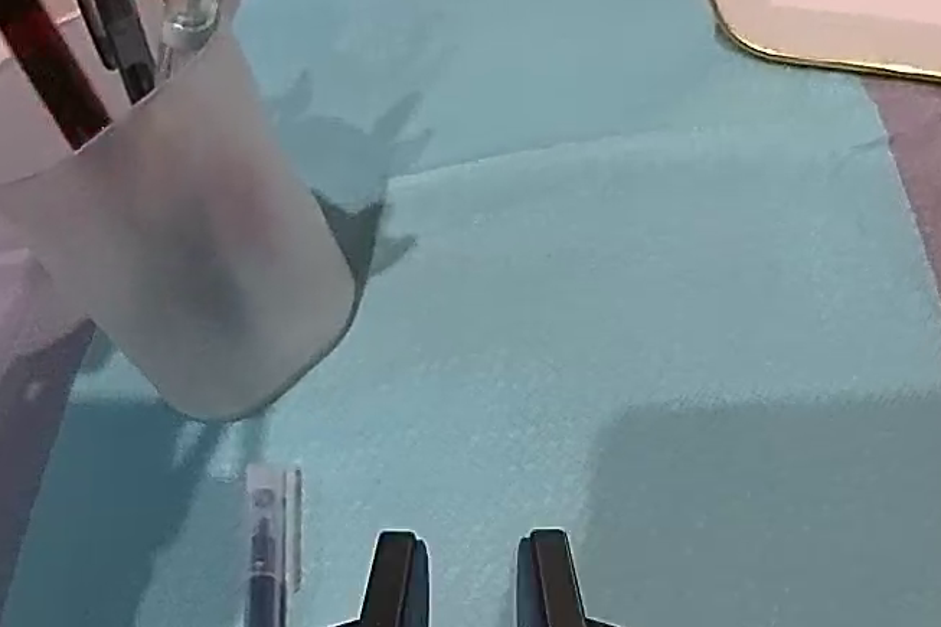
**In a per-half count of items, which half's total, left or right, does the cup add to?**
left

**Of two statements, 'the cup is left of the centre' and 'the cup is right of the centre', which is false, the second or the first?**
the second

